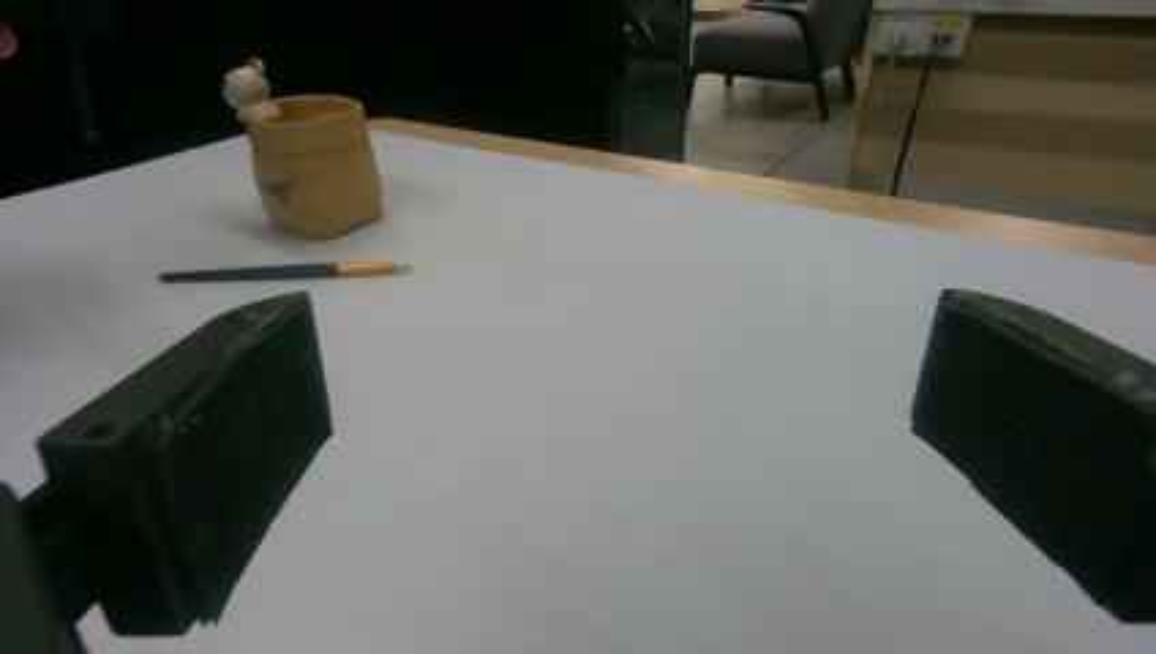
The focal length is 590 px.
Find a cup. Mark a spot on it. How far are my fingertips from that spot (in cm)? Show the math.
Where the fingertips would meet: at (624, 372), depth ≈ 11.2 cm
Cup: at (317, 167), depth ≈ 36.8 cm
Forward = object depth - fingertip depth = 36.8 - 11.2 = 25.6 cm
Right of the fingertips ≈ -17.1 cm
Down from the fingertips ≈ -10.9 cm
Distance = √(forward² + right² + down²) = √(25.6² + (-17.1)² + (-10.9)²) = 32.7 cm
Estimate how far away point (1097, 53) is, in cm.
112.0
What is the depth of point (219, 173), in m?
0.524
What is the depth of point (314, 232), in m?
0.389
